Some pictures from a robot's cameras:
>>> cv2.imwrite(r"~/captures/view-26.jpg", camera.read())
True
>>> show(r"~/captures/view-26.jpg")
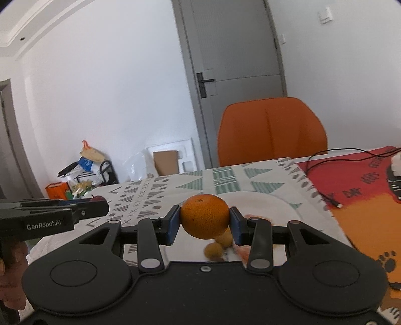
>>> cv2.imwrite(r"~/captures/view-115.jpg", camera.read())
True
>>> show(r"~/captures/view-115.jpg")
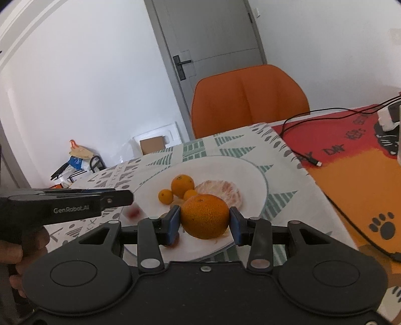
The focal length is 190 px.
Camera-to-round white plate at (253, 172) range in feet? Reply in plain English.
0.8ft from the camera.
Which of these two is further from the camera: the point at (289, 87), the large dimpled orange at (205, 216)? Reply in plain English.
Farther: the point at (289, 87)
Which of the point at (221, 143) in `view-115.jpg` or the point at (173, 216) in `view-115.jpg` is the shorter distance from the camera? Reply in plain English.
The point at (173, 216) in `view-115.jpg`, it seems.
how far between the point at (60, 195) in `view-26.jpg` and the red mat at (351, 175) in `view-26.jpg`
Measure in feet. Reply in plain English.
Around 9.1ft.
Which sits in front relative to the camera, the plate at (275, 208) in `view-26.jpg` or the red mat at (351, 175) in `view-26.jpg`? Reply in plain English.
The plate is closer to the camera.
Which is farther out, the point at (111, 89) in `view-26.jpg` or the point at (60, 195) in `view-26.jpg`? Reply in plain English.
My answer is the point at (60, 195) in `view-26.jpg`.
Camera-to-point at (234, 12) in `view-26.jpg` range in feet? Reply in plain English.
4.1ft, roughly.
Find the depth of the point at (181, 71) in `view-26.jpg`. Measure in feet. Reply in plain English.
It's about 4.9ft away.
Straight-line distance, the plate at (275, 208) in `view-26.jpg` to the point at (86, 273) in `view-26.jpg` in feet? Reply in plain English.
I'd say 1.0ft.
